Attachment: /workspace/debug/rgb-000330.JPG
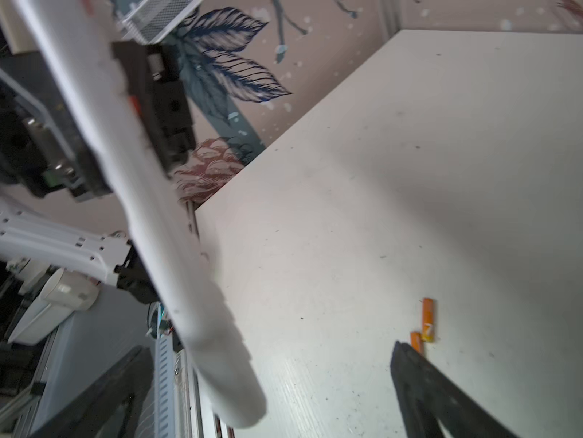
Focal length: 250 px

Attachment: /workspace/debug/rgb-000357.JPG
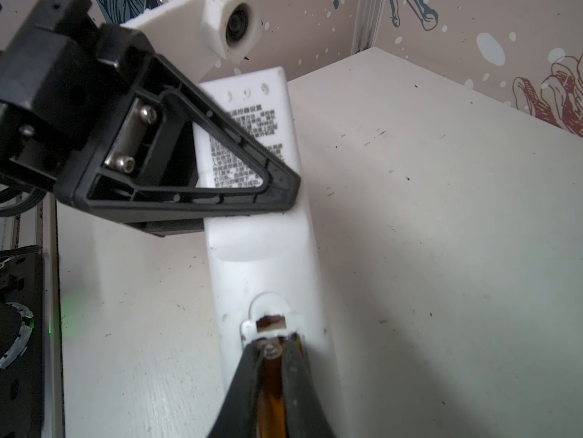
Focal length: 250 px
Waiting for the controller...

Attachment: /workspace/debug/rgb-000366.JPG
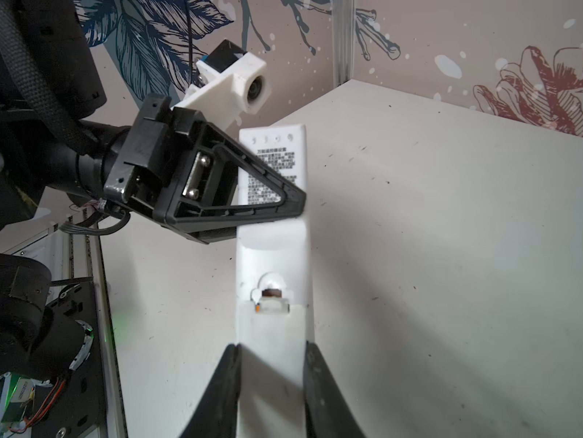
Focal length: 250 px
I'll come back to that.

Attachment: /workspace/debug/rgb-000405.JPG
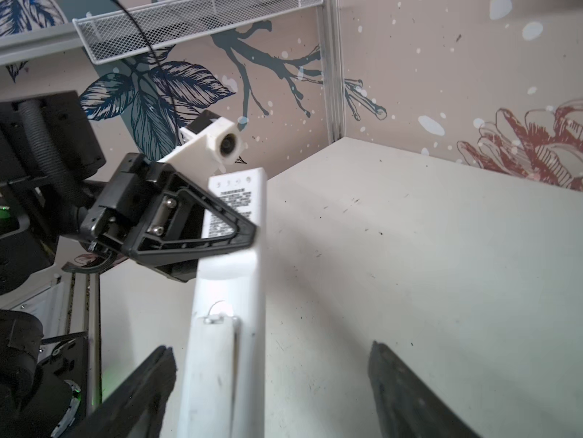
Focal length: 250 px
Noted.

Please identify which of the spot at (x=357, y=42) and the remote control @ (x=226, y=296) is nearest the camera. remote control @ (x=226, y=296)
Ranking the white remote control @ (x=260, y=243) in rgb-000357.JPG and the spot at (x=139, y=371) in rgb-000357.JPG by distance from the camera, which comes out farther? spot at (x=139, y=371) in rgb-000357.JPG
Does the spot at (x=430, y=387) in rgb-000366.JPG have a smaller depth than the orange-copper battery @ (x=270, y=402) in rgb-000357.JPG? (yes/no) No
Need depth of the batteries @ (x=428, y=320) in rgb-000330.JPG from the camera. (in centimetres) 27.8
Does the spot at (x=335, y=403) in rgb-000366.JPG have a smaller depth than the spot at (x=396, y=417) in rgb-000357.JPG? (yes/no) Yes
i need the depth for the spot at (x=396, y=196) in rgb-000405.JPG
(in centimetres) 48.9
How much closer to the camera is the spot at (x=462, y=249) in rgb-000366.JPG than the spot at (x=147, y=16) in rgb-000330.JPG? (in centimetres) 13.0
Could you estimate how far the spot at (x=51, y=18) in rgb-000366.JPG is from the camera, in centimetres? 12.6
